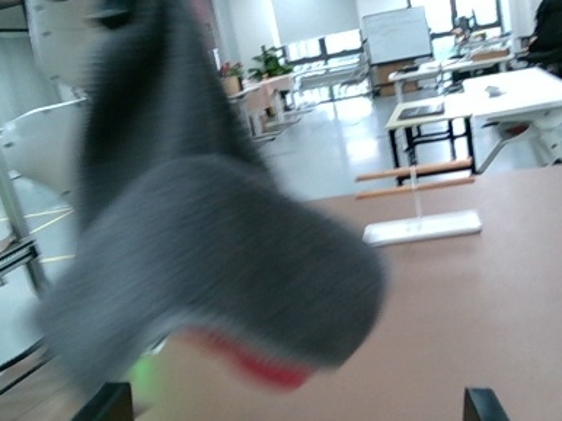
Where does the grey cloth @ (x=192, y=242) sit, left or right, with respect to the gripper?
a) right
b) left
b) left
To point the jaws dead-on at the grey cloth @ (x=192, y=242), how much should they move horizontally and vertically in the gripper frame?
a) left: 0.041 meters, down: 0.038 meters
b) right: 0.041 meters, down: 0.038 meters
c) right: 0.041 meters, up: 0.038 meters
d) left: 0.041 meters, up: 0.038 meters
d) left: 0.041 meters, up: 0.038 meters
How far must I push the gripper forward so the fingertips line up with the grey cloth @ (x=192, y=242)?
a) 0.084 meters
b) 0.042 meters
b) 0.042 meters
